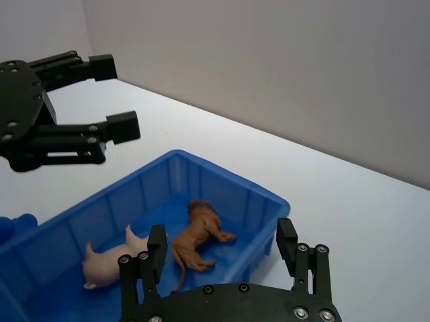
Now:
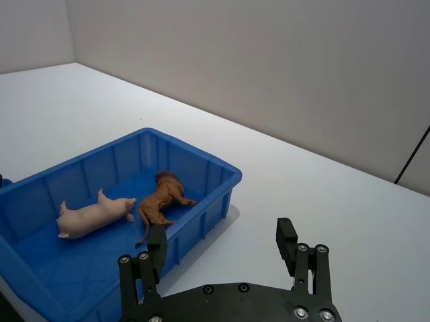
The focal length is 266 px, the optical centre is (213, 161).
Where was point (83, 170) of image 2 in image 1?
[109, 205]
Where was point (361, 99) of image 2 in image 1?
[422, 106]
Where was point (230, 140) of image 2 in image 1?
[264, 155]
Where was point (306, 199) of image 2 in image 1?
[360, 227]
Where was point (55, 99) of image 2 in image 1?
[77, 114]
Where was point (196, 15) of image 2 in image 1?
[223, 17]
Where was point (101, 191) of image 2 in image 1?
[128, 227]
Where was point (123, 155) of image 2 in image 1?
[151, 183]
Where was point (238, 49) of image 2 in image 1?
[271, 53]
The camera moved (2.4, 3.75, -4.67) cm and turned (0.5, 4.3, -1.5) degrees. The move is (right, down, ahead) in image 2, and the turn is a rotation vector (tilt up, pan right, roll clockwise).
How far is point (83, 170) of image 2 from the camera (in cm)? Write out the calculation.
In image 1: (109, 205)
Lens distortion: small
Corrected for the turn = (109, 205) rotated by (-0.5, -4.3, 1.5) degrees = (84, 206)
Disparity in y = 206 − 170 = 36 px
Pixels from centre = 206 − 161 = 45 px
Depth = (focal length × move down − pixels from centre × move ahead) ÷ disparity = (266 × 3.75 − 45 × (-4.67)) ÷ 36 = (997.5 − (-210.15)) ÷ 36 = 1207.65 ÷ 36 = 33.5 cm
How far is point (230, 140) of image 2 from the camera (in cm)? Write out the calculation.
In image 1: (264, 155)
Lens distortion: small
Corrected for the turn = (264, 155) rotated by (-0.5, -4.3, 1.5) degrees = (244, 158)
Disparity in y = 158 − 140 = 18 px
Pixels from centre = 158 − 161 = -3 px
Depth = (focal length × move down − pixels from centre × move ahead) ÷ disparity = (266 × 3.75 − (-3) × (-4.67)) ÷ 18 = (997.5 − 14.01) ÷ 18 = 983.49 ÷ 18 = 54.6 cm
